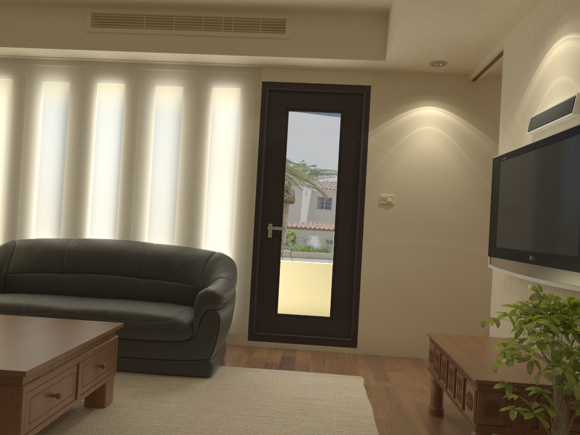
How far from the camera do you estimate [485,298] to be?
454 centimetres

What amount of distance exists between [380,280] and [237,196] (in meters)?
1.52

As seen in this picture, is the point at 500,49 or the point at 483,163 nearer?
the point at 500,49

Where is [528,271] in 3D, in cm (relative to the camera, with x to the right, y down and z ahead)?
(133, 30, 280)

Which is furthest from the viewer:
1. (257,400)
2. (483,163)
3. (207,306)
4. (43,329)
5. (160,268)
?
(483,163)

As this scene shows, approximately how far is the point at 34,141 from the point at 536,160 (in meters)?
4.31

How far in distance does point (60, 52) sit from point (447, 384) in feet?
14.0

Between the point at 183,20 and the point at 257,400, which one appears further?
the point at 183,20

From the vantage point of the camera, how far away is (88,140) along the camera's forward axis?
476cm

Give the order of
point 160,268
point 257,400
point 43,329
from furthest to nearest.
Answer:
point 160,268, point 257,400, point 43,329

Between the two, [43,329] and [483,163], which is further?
[483,163]

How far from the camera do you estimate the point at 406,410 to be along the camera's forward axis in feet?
10.5

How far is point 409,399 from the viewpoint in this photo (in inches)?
135

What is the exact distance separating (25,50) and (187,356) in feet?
10.4

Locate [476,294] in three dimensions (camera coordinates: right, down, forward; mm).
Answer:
(1684, 700, 4546)

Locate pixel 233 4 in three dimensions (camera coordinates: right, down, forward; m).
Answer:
(-0.49, -1.82, 4.29)

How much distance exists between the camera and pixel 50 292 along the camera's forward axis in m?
4.28

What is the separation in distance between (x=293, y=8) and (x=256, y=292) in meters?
2.53

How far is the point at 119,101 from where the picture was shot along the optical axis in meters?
4.74

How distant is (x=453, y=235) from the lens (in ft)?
15.0

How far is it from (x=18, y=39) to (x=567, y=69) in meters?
4.41

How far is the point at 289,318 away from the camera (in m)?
4.66

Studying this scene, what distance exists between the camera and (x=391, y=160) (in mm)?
4607
